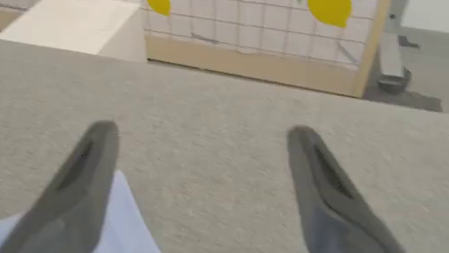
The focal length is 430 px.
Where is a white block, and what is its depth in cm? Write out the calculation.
Location: (75, 22)
Edge pixels: (21, 15), (144, 33)
Size in pixels = √((144 − 21)² + (33 − 15)²) = 124 px
Real size ≈ 26.1 cm
Depth = focal length × real size / size in pixels = 430 × 26.1 / 124 = 90.5 cm
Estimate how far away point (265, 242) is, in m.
0.23
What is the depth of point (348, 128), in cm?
30.6
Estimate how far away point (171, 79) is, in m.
0.35
